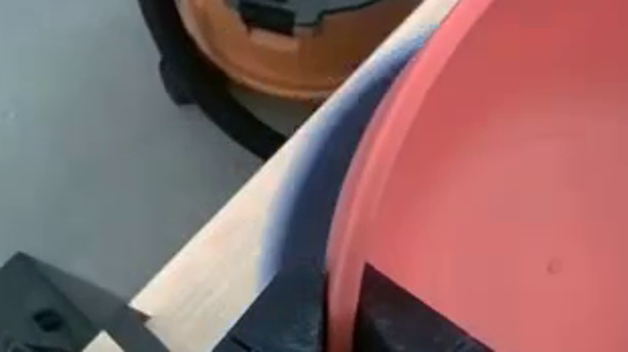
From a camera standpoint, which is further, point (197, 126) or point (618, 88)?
point (197, 126)

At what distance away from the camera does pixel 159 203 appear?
1260 mm

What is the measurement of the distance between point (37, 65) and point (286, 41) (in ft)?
2.161

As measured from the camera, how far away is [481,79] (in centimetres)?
12.0

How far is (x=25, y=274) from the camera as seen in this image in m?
0.665

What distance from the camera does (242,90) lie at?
1168 mm

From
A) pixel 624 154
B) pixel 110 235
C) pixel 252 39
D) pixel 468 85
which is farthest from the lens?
pixel 110 235

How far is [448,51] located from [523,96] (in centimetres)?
3.8

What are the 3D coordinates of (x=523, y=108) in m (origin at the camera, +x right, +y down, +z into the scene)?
(0.040, -0.013, 0.129)

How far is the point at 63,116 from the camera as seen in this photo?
1.321m

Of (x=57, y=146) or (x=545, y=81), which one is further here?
(x=57, y=146)

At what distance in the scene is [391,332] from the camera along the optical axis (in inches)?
3.04

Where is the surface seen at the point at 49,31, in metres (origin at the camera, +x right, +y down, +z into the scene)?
(-0.577, -0.316, 1.386)

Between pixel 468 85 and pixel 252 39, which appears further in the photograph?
pixel 252 39

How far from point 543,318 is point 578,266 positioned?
0.013m

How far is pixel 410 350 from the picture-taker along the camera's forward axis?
7.2 cm

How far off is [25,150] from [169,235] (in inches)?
14.09

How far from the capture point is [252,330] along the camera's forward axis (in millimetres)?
76

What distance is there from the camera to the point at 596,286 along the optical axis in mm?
142

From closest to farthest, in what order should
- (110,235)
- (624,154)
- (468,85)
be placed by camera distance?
(468,85), (624,154), (110,235)

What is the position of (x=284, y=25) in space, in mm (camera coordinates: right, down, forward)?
(-45, -219, 950)

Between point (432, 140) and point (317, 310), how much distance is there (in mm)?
48

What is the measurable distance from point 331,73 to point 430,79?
0.983 metres
